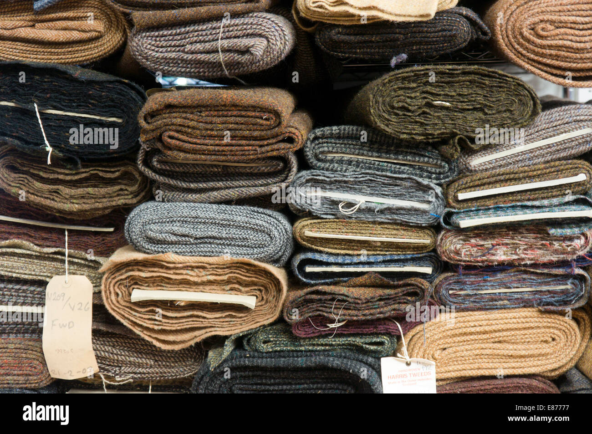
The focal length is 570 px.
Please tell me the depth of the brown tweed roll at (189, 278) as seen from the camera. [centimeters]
~65.6 cm

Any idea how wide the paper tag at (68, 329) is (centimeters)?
~5.6 cm

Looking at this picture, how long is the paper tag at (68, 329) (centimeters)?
~12.3 cm

